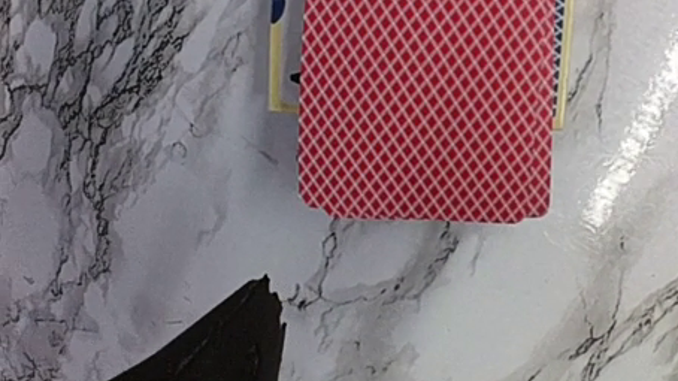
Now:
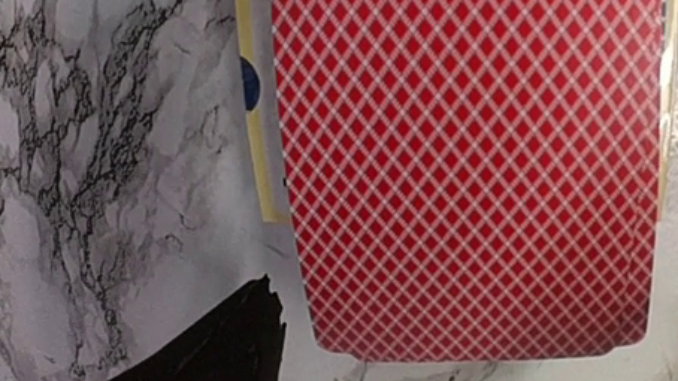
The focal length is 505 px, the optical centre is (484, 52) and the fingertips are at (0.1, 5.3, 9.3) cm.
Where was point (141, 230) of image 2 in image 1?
[152, 139]
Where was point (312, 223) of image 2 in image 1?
[313, 110]
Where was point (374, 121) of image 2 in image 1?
[367, 38]
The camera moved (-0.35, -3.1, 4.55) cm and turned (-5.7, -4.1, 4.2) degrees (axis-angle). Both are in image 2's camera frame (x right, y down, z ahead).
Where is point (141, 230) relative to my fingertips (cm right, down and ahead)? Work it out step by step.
In image 1: (152, 139)
Lens distortion: too large to triangulate
Depth by eye ≈ 12.7 cm
Right of the camera ≈ -10.8 cm
Down from the camera ≈ 5.6 cm
Offset = (right, down, depth) − fingertips = (-10.8, 5.6, 12.7) − (0.1, 5.3, 9.3) = (-10.9, 0.3, 3.4) cm
Between the fingers? no
